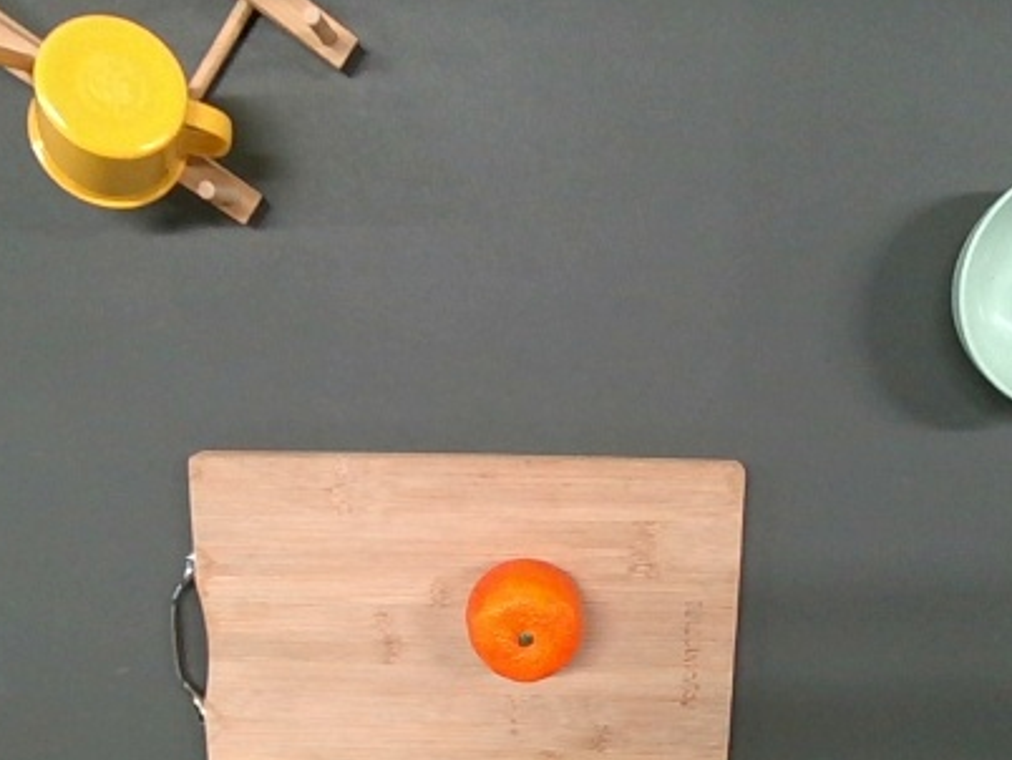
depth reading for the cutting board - 613 millimetres
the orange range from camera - 534 millimetres
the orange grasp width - 64 millimetres
